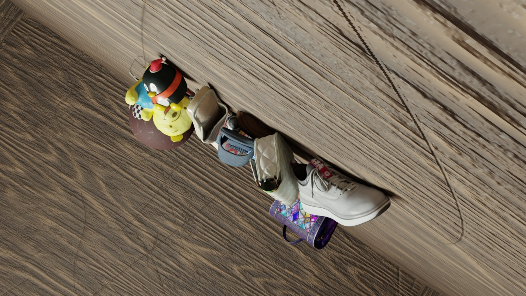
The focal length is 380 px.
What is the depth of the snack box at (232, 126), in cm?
112.3
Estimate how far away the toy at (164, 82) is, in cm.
90.8
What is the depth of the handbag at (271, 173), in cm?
89.2
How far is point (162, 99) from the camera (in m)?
1.093
